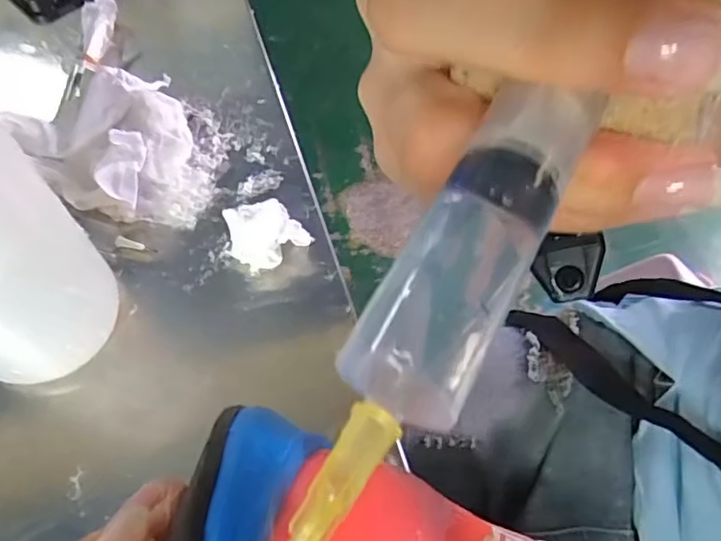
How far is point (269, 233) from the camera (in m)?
0.343
